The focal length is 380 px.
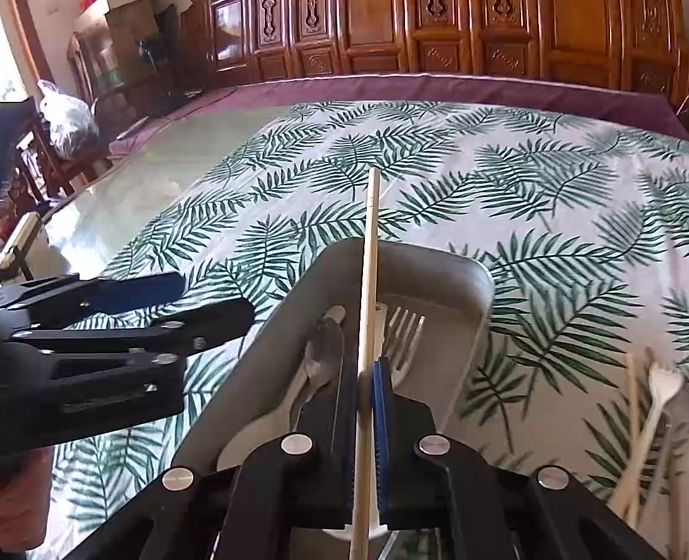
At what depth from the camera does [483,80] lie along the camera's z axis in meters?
0.964

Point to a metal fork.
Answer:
[404, 333]

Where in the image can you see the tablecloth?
[613,231]

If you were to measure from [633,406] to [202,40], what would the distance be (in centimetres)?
201.9

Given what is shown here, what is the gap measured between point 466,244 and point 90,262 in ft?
1.620

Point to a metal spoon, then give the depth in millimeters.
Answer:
(320,360), 261 millimeters

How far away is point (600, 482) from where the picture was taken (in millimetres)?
160

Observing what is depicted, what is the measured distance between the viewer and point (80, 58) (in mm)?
1291

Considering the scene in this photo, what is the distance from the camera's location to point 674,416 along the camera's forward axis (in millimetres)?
167

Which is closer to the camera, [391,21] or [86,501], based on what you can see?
[86,501]

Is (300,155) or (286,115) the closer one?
(300,155)

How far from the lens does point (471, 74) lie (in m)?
1.058

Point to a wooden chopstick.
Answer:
[367,354]

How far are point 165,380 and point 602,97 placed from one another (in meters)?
1.149

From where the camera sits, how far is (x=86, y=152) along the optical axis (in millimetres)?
1404

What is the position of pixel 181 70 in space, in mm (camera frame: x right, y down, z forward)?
(-855, -1072, 1614)

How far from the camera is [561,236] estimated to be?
306 millimetres

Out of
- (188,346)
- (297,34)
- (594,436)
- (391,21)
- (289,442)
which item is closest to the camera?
(289,442)

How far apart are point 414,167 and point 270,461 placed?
0.412 meters

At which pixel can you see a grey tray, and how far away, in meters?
(268,342), 0.232 meters

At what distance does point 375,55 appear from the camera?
1.178 meters

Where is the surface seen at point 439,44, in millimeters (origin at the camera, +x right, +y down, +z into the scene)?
(302, -776, 1050)
